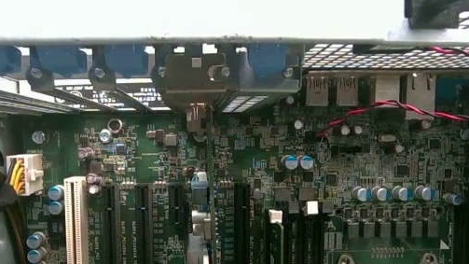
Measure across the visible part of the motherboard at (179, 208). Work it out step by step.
Actual span ≈ 27.4 cm
Edges: (26, 203), (453, 217)
Apparent span = √((453 − 26)² + (217 − 203)²) = 427 px
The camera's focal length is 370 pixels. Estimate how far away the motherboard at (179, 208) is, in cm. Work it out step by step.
Distance = focal length × actual span ÷ apparent span = 370 × 27.4 ÷ 427 = 23.7 cm
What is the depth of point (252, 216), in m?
0.23
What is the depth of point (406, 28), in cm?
8.0
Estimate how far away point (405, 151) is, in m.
0.23
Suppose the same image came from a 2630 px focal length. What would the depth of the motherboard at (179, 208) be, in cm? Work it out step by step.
Distance = focal length × actual span ÷ apparent span = 2630 × 27.4 ÷ 427 = 168.8 cm
